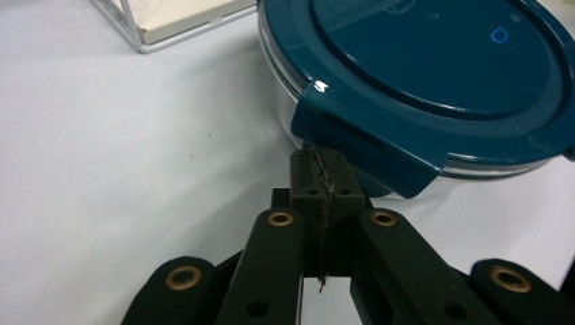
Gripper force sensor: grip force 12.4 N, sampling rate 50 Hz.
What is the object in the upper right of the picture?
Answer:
It is a round container with a dark teal lid.
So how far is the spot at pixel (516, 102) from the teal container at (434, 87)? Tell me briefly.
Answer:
The distance is about 4.9 centimeters.
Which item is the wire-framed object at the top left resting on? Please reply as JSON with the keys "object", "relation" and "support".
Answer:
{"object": "wire-framed object", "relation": "on", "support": "white surface"}
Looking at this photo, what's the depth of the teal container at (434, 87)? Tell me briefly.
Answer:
The camera is 10.2 centimeters from the teal container at (434, 87).
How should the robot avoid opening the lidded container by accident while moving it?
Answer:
It should support the container by its body and avoid pulling on the flaps of the lid.
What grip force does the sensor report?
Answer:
12.4 N
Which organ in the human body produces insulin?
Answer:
The pancreas
